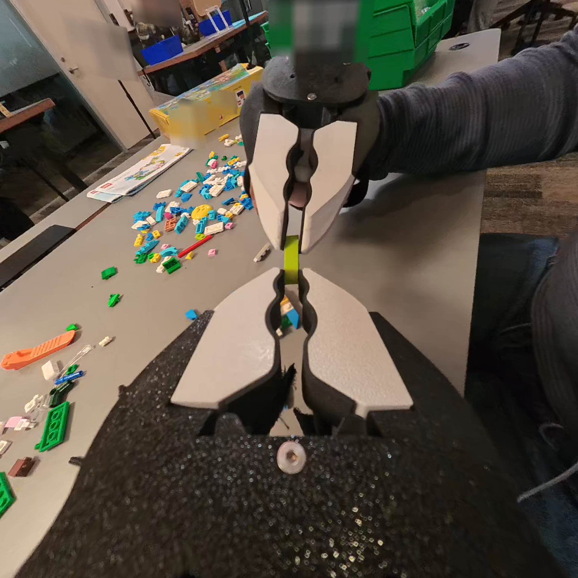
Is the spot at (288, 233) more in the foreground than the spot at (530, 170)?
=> Yes
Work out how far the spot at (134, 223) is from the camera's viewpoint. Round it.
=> 15 inches
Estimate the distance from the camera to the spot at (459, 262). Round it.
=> 8 inches
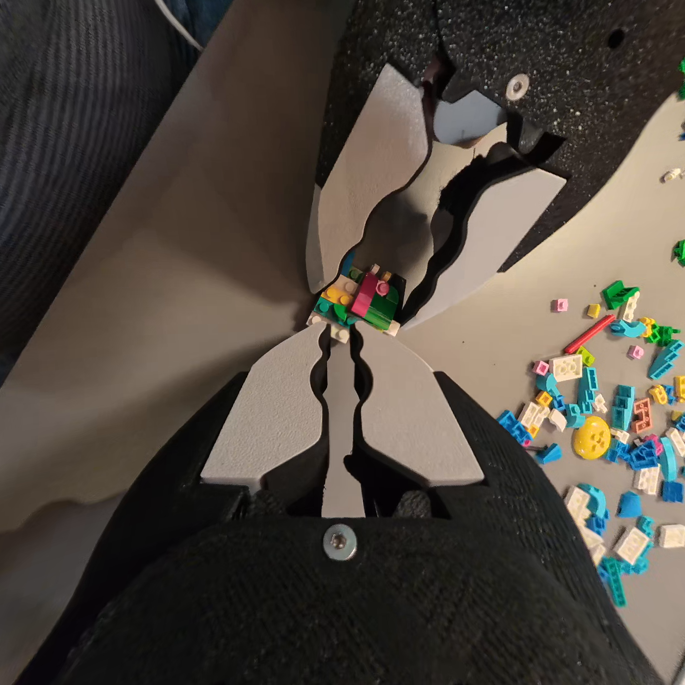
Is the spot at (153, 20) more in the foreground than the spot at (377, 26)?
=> No
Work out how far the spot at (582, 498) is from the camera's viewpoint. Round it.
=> 8 inches
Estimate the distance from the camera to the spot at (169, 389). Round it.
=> 6 inches
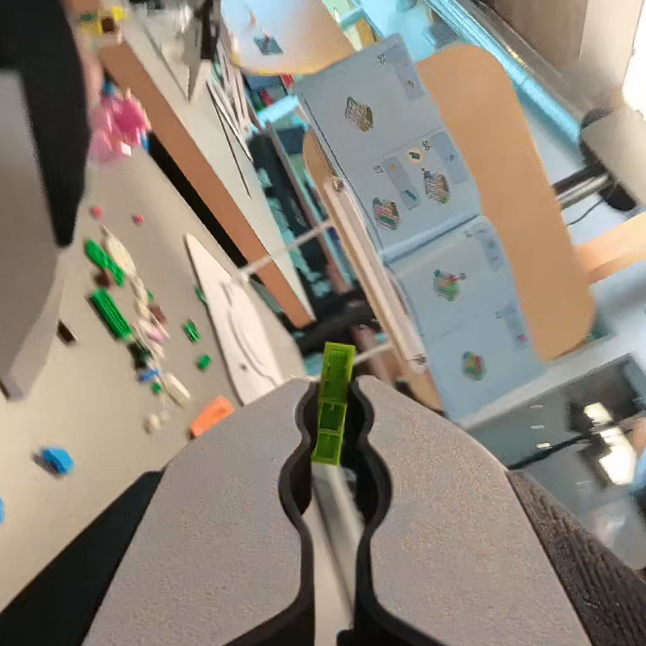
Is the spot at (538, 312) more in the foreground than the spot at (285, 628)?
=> No
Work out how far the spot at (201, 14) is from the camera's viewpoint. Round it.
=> 27 inches
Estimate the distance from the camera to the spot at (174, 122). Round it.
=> 24 inches
